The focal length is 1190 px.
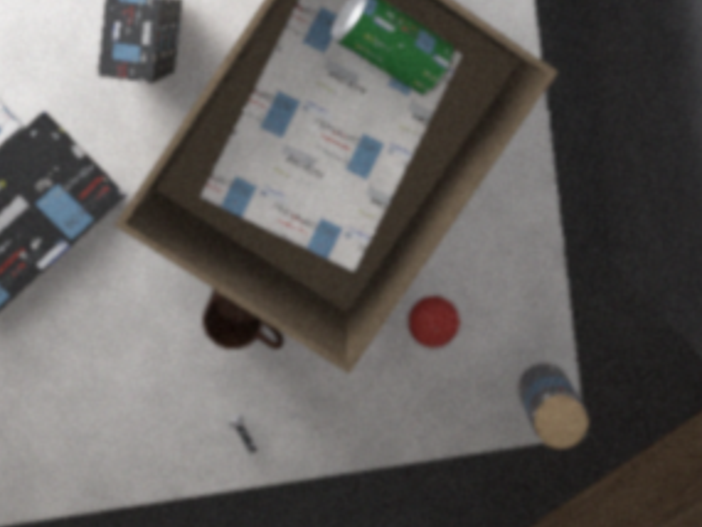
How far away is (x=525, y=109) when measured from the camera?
125.8 cm

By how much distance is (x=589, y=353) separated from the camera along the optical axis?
2.515 meters

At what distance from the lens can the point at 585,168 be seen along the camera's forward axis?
242.6 cm

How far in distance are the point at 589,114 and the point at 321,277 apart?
1075 millimetres

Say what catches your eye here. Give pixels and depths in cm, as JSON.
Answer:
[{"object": "can", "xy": [392, 43], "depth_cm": 123.4}, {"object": "box", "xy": [139, 35], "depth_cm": 128.3}, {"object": "jar", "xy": [552, 405], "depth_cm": 142.0}]

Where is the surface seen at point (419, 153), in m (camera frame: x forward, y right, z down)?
(1.486, 0.086, -0.137)

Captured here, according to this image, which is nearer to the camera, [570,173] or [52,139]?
[52,139]

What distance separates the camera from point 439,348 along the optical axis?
1.546 m

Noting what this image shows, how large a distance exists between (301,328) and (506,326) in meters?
0.326

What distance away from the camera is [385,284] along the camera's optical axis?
1.395 metres

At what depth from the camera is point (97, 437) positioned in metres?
1.569

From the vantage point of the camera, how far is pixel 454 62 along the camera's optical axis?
1.318 metres

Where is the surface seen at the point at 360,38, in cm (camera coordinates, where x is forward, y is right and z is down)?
(123.0, 1.0, -23.5)

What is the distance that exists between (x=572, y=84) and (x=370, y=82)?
1165mm

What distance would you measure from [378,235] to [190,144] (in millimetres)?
259

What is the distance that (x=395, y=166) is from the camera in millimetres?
1328
